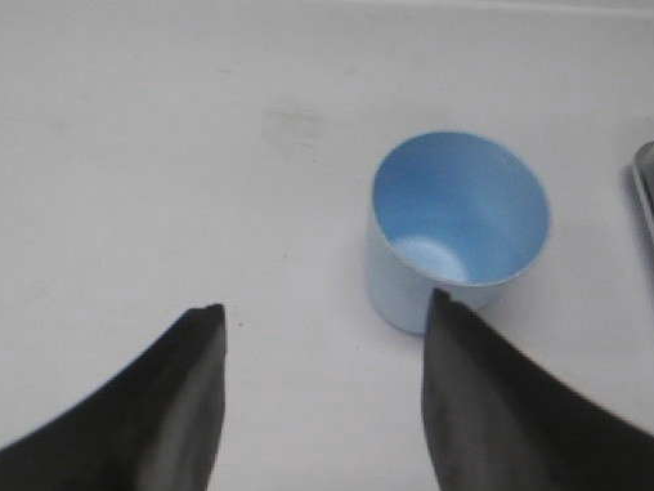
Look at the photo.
The real-world distance between the spot at pixel (402, 440) and the spot at pixel (434, 379) is approximately 7.4 inches.
Between the spot at pixel (565, 94) and the spot at pixel (402, 440), the lens is nearest to the spot at pixel (402, 440).
The spot at pixel (53, 452) appears at a camera distance of 2.9 inches.
Of the pair the spot at pixel (243, 374) and the spot at pixel (434, 379), the one farther out is the spot at pixel (243, 374).
Along the camera's viewing axis, the spot at pixel (565, 281) is 13.5 inches out.
As far as I can tell, the spot at pixel (392, 295) is 11.4 inches from the camera.
